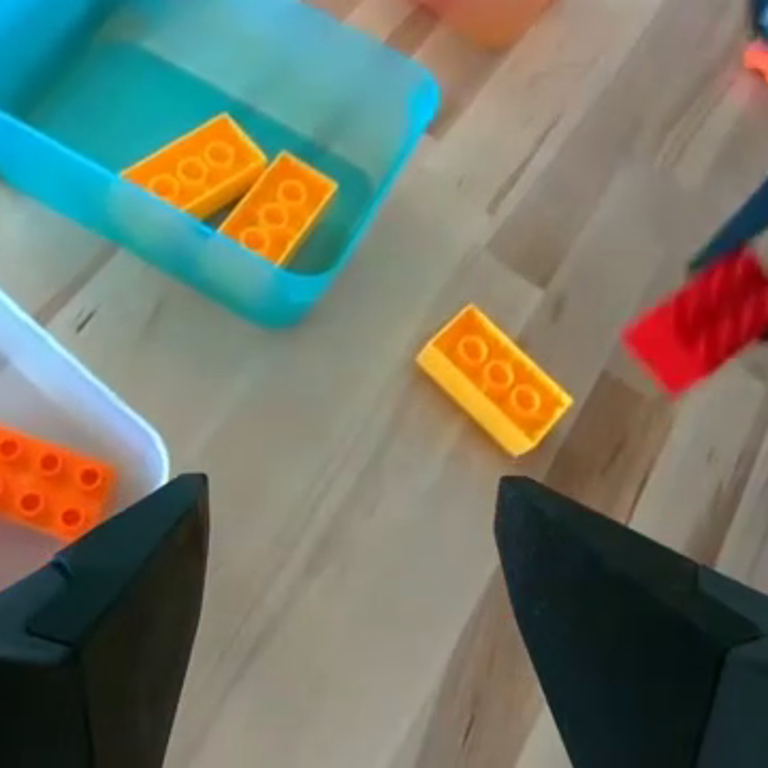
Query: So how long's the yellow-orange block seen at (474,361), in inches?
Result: It's about 2.6 in long.
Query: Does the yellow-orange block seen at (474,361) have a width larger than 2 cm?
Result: Yes
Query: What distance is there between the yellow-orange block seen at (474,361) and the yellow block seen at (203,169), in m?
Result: Around 0.152 m.
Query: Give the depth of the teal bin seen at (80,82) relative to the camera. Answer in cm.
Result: Approximately 35.1 cm.
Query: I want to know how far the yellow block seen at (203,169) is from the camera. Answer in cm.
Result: 32.0 cm.
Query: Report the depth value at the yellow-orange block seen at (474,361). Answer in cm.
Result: The depth is 31.0 cm.
